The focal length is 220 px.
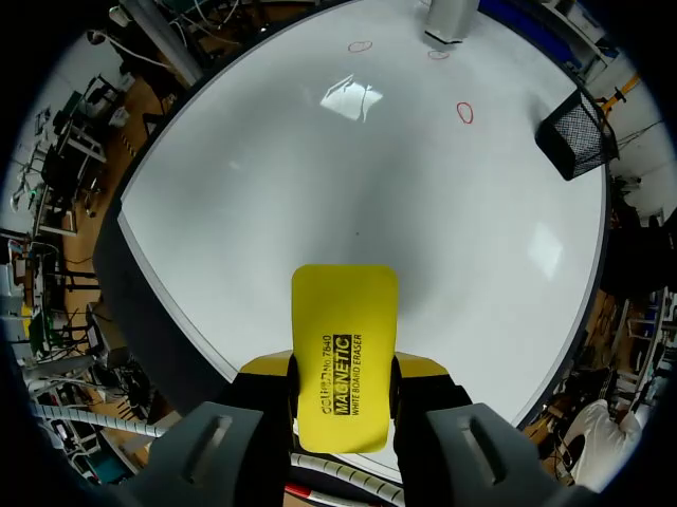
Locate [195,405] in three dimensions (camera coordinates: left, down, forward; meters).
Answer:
(0.165, 0.163, 0.166)

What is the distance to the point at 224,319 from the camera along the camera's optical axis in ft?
0.561

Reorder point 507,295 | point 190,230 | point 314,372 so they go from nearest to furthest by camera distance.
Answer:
1. point 314,372
2. point 507,295
3. point 190,230

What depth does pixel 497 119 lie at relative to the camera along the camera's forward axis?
172mm

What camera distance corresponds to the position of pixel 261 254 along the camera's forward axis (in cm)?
17.3

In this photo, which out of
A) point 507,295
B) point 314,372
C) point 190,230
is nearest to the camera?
point 314,372

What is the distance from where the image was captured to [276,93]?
188 mm

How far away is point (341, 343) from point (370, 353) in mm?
13

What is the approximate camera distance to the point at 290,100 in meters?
0.185

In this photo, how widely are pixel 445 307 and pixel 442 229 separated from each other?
0.063 m

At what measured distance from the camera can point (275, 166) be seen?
179mm

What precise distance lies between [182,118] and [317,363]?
331 millimetres

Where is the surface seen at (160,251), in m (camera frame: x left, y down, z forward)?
(0.198, -0.007, 0.181)

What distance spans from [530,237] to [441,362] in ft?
0.483

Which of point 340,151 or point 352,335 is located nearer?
point 352,335

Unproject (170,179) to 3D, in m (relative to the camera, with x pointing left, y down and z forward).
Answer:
(0.199, -0.091, 0.188)

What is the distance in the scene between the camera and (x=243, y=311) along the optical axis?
0.171 meters

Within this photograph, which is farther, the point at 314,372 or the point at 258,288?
the point at 258,288

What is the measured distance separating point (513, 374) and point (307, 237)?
0.780 feet

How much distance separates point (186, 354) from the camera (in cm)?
17.1

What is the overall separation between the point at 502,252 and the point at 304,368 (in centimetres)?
18.3

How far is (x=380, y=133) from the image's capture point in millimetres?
176

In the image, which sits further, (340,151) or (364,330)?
(340,151)
